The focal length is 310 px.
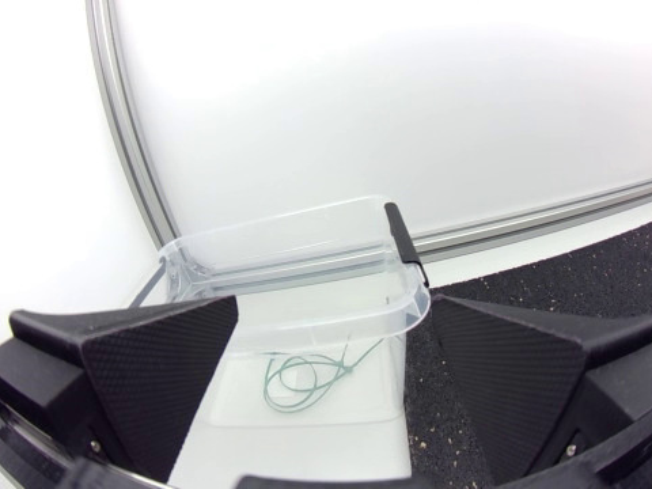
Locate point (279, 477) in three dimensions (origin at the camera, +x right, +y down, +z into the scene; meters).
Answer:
(-0.047, 0.230, 0.237)

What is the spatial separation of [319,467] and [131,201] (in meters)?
0.486

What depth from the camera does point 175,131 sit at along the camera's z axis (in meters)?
0.442

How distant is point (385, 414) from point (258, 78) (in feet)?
1.516

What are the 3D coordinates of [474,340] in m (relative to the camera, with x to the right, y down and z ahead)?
(0.046, 0.031, 0.086)

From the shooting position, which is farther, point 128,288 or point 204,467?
point 128,288

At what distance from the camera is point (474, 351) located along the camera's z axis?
0.281 ft

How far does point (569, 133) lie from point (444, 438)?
1.721ft

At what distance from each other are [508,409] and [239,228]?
328mm

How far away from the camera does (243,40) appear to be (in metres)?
0.366

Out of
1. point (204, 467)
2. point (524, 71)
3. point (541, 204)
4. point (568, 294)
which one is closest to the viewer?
point (204, 467)

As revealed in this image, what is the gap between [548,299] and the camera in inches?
12.53

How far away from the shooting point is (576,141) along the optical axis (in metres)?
0.403

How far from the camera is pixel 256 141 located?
1.472 feet

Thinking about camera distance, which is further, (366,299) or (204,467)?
(366,299)

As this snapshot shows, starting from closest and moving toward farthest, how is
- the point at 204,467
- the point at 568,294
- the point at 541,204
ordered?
the point at 204,467
the point at 568,294
the point at 541,204

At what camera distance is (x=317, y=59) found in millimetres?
379

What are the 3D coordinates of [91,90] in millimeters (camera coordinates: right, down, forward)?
(-386, -240, 347)

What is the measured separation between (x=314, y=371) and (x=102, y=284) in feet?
1.078

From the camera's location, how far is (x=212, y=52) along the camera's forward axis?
375mm

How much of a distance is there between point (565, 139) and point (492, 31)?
236mm

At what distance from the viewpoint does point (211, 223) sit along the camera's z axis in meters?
0.528

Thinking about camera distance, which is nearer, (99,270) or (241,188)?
(99,270)
